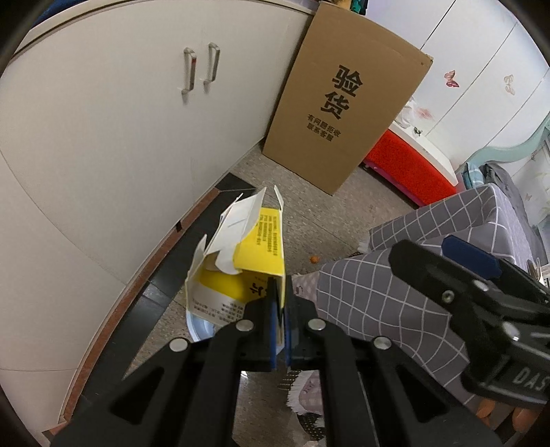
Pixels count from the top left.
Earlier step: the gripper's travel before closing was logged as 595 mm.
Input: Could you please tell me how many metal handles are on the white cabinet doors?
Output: Two handles
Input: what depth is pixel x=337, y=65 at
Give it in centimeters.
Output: 56.4cm
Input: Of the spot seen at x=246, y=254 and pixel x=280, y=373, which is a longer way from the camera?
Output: pixel x=280, y=373
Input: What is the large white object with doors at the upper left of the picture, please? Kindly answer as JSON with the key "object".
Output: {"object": "cabinet"}
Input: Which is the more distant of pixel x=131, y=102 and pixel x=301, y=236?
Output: pixel x=301, y=236
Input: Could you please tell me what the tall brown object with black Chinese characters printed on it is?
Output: It is a cardboard box.
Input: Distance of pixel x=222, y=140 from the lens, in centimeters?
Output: 64.1cm
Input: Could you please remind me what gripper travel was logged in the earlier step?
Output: The logged gripper travel was 595 mm.
